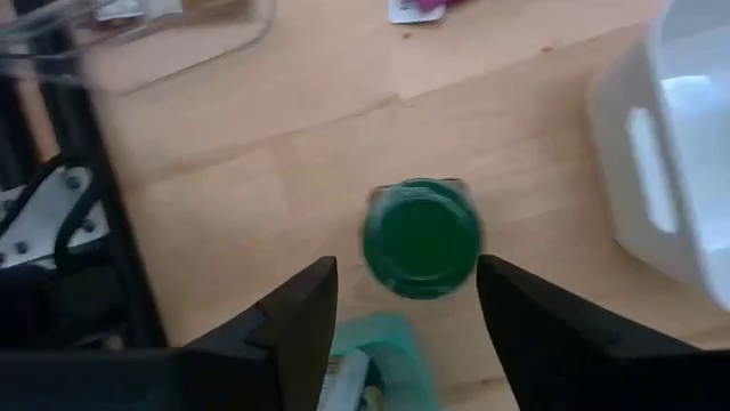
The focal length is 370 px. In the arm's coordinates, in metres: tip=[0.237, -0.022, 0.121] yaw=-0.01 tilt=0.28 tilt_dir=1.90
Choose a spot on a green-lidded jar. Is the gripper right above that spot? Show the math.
Green-lidded jar: at (422, 230)
Spot straight below the gripper: (403, 255)
Gap right in the image ≈ 0.007 m
Gap up in the image ≈ 0.009 m
Image right, in the arm's axes = (cos(yaw), sin(yaw)) = (cos(-0.01), sin(-0.01)) = (1.000, -0.010)
Image up, in the arm's axes = (-sin(yaw), cos(yaw)) = (0.010, 1.000)
Move = gap right * image right + gap up * image up = 0.007 * (1.000, -0.010) + 0.009 * (0.010, 1.000) = (0.007, 0.009) m
New position = tip + move = (0.237, -0.022) + (0.007, 0.009) = (0.244, -0.013) m
Distance to move = sqrt(0.007^2 + 0.009^2) = 0.011 m
Lined up (within 0.02 m)? 0.011 < 0.02, so yes
